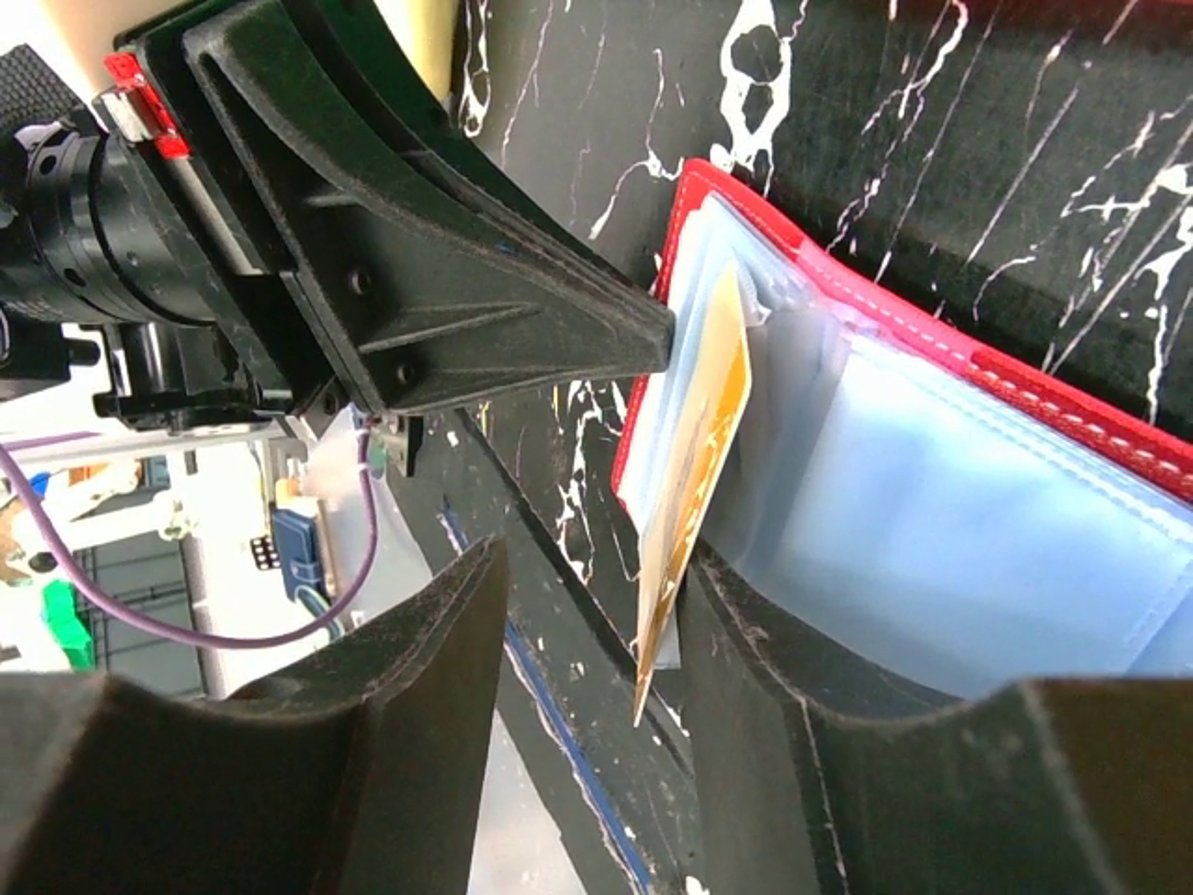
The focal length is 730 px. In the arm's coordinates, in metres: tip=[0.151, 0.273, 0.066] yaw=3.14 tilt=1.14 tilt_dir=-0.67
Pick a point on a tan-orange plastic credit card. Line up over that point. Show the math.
Tan-orange plastic credit card: pixel (718, 392)
Going straight down, the gripper lands at: (740, 517)
Offset right in the picture ≈ 0.014 m (measured parallel to the ground, though from here the point appears left of the landing spot)
Offset up in the picture ≈ 0.034 m
Picture right, in the arm's axes = (cos(yaw), sin(yaw)) = (cos(3.14), sin(3.14)) = (-1.000, 0.002)
Picture up, in the arm's axes = (-sin(yaw), cos(yaw)) = (-0.002, -1.000)
Move = offset right × picture right + offset up × picture up = 0.014 × (-1.000, 0.002) + 0.034 × (-0.002, -1.000) = (-0.014, -0.034) m
New position = tip + move = (0.151, 0.273) + (-0.014, -0.034) = (0.137, 0.239) m
Distance to move = √((-0.014)² + (-0.034)²) = 0.037 m
Already lined up (within 0.02 m)? 0.037 ≥ 0.02, so no
